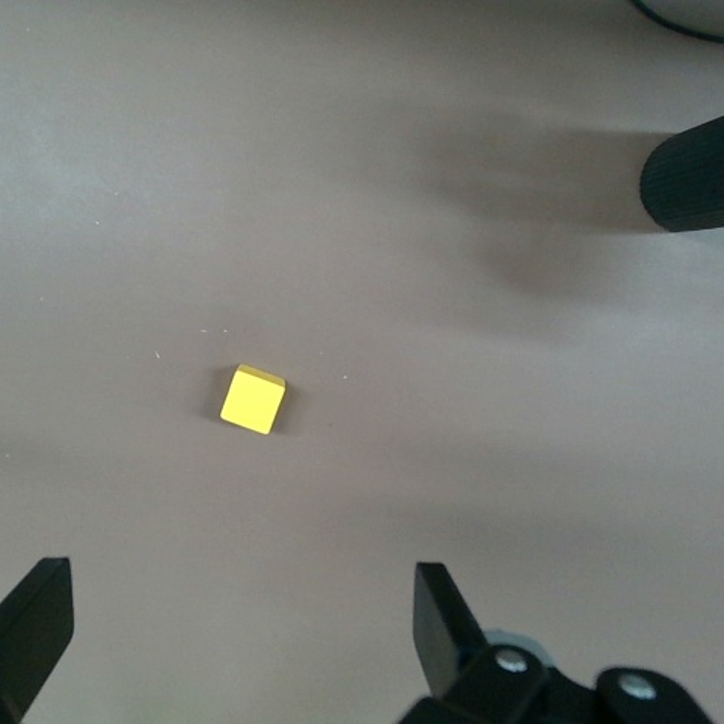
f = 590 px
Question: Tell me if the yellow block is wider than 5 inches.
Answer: Nope

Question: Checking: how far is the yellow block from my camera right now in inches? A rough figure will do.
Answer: 22

